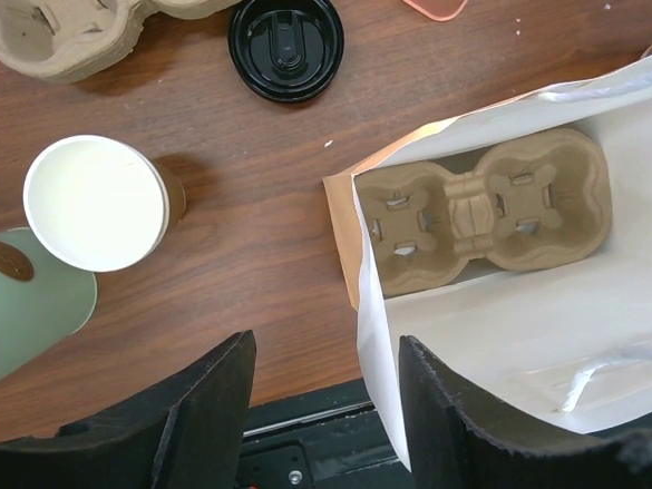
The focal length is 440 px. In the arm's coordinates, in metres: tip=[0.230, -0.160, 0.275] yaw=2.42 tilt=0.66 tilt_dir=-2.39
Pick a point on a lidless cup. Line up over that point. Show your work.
Lidless cup: at (95, 203)
Where the gripper would land: (316, 245)
Gap right in the picture ≈ -0.147 m
Gap up in the picture ≈ 0.043 m
Picture right, in the arm's axes = (cos(yaw), sin(yaw)) = (cos(2.42), sin(2.42)) = (-0.751, 0.661)
Picture up, in the arm's axes = (-sin(yaw), cos(yaw)) = (-0.661, -0.751)
Move = gap right × picture right + gap up × picture up = -0.147 × (-0.751, 0.661) + 0.043 × (-0.661, -0.751) = (0.082, -0.129) m
Target = tip + move = (0.230, -0.160) + (0.082, -0.129) = (0.312, -0.289) m
Length of the move = √(0.082² + (-0.129)²) = 0.153 m
Lined up to begin with (within 0.02 m)? 0.153 ≥ 0.02, so no
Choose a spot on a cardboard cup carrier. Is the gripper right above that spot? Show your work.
Cardboard cup carrier: at (482, 213)
Where the gripper would land: (316, 245)
Gap right in the picture ≈ 0.134 m
Gap up in the picture ≈ 0.034 m
Picture right, in the arm's axes = (cos(yaw), sin(yaw)) = (cos(2.42), sin(2.42)) = (-0.751, 0.661)
Picture up, in the arm's axes = (-sin(yaw), cos(yaw)) = (-0.661, -0.751)
Move = gap right × picture right + gap up × picture up = 0.134 × (-0.751, 0.661) + 0.034 × (-0.661, -0.751) = (-0.123, 0.063) m
Target = tip + move = (0.230, -0.160) + (-0.123, 0.063) = (0.107, -0.097) m
Length of the move = √((-0.123)² + 0.063²) = 0.138 m
Lined up (within 0.02 m)? 0.138 ≥ 0.02, so no
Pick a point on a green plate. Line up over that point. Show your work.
Green plate: at (30, 306)
Where the gripper would land: (316, 245)
Gap right in the picture ≈ -0.204 m
Gap up in the picture ≈ -0.030 m
Picture right, in the arm's axes = (cos(yaw), sin(yaw)) = (cos(2.42), sin(2.42)) = (-0.751, 0.661)
Picture up, in the arm's axes = (-sin(yaw), cos(yaw)) = (-0.661, -0.751)
Move = gap right × picture right + gap up × picture up = -0.204 × (-0.751, 0.661) + (-0.030) × (-0.661, -0.751) = (0.173, -0.112) m
Target = tip + move = (0.230, -0.160) + (0.173, -0.112) = (0.403, -0.272) m
Length of the move = √(0.173² + (-0.112)²) = 0.206 m
Lined up to begin with (within 0.02 m)? 0.206 ≥ 0.02, so no
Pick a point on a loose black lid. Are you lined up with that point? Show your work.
Loose black lid: at (288, 46)
Where the gripper would land: (316, 245)
Gap right in the picture ≈ -0.023 m
Gap up in the picture ≈ 0.167 m
Picture right, in the arm's axes = (cos(yaw), sin(yaw)) = (cos(2.42), sin(2.42)) = (-0.751, 0.661)
Picture up, in the arm's axes = (-sin(yaw), cos(yaw)) = (-0.661, -0.751)
Move = gap right × picture right + gap up × picture up = -0.023 × (-0.751, 0.661) + 0.167 × (-0.661, -0.751) = (-0.093, -0.141) m
Target = tip + move = (0.230, -0.160) + (-0.093, -0.141) = (0.137, -0.301) m
Length of the move = √((-0.093)² + (-0.141)²) = 0.169 m
Lined up (within 0.02 m)? 0.169 ≥ 0.02, so no
